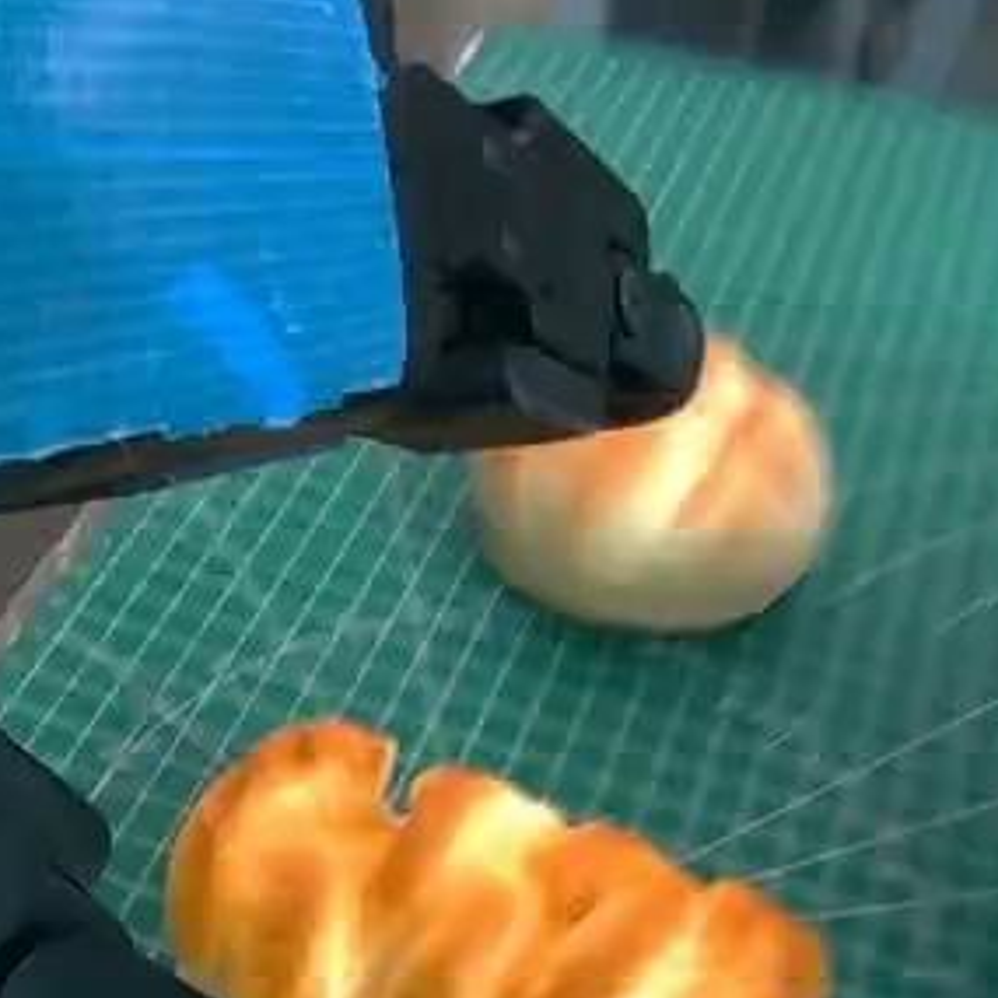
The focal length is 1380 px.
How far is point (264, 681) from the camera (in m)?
0.301
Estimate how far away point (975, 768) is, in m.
0.285
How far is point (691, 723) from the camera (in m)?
0.292
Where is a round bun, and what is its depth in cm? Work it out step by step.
Location: (681, 520)
Edge pixels: (514, 587), (820, 431)
Span in the image = √((820 − 514)² + (587 − 431)²) = 343 px
Physical span ≈ 7.2 cm
Depth = focal length × physical span ÷ span in the image = 1380 × 7.2 ÷ 343 = 29.0 cm
